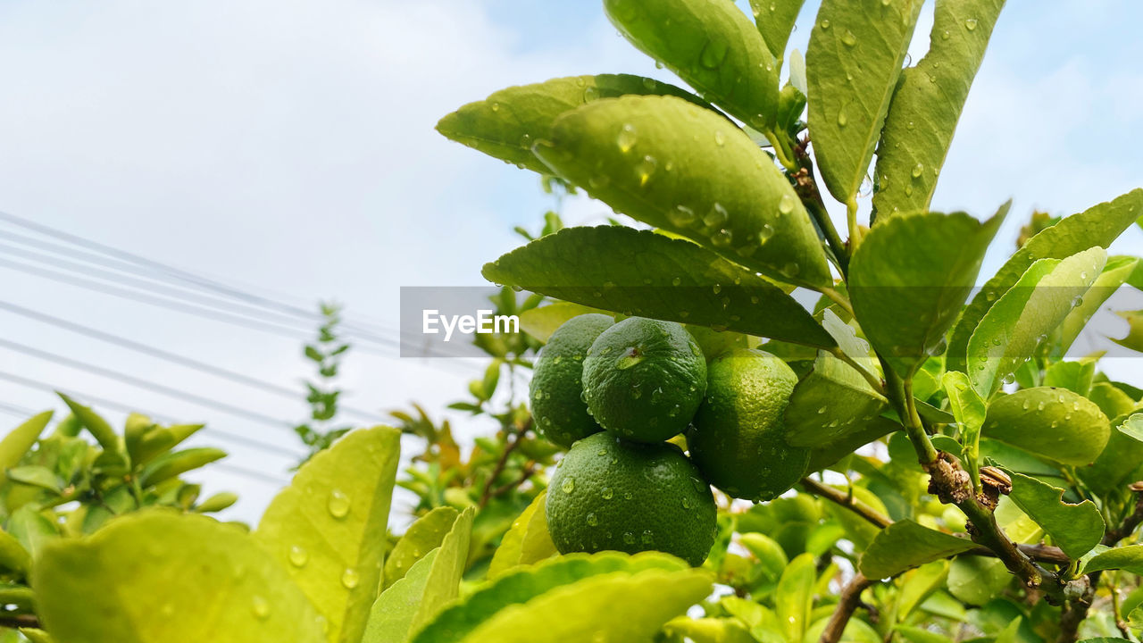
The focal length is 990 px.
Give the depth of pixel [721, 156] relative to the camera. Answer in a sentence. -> Pixel [721, 156] is at a depth of 175 mm.
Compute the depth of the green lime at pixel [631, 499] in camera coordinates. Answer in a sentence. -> The camera sees the green lime at pixel [631, 499] at a depth of 235 mm.
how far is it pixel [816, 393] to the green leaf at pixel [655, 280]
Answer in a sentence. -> The distance of pixel [816, 393] from the green leaf at pixel [655, 280] is about 45 mm.
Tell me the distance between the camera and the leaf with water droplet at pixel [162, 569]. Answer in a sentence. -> The z-distance from the camera to the leaf with water droplet at pixel [162, 569] is 147 mm.
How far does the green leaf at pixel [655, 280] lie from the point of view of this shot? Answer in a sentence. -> The photo places the green leaf at pixel [655, 280] at a depth of 204 mm.
